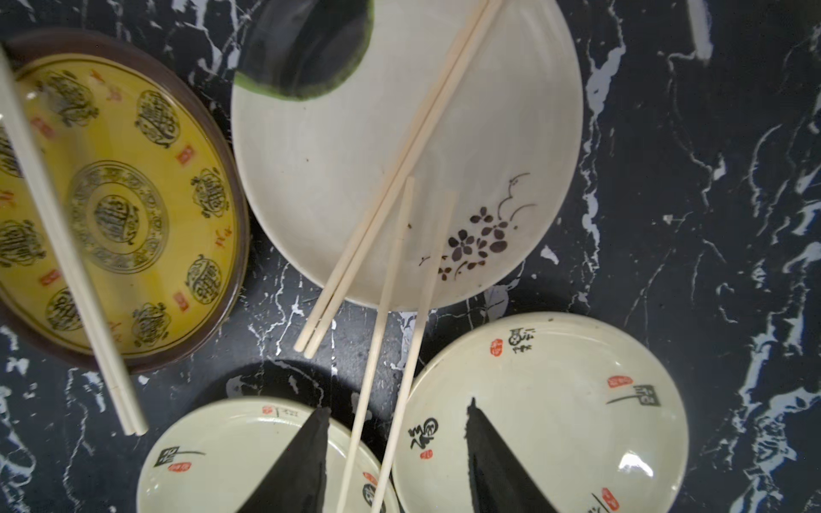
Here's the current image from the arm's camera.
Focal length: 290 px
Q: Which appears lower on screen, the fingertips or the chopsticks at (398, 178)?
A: the fingertips
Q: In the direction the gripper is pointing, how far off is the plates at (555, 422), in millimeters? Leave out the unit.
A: 47
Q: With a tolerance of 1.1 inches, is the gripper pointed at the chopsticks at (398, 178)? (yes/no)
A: no
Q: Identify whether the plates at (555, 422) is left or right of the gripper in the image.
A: right
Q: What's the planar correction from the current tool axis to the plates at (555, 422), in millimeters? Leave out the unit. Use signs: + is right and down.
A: 84, 62
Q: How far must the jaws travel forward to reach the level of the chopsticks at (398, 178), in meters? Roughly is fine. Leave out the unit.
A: 0.08
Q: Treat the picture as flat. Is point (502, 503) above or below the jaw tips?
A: below
